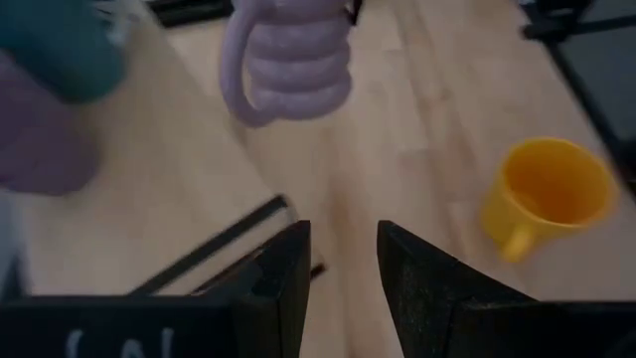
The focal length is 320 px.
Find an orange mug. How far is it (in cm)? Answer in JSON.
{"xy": [553, 190], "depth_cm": 32.7}
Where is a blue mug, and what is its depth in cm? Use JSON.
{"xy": [58, 41], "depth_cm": 27.4}
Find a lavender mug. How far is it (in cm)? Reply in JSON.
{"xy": [290, 33], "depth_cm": 21.9}
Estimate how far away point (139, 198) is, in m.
0.254
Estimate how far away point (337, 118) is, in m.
0.456
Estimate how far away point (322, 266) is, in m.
0.359
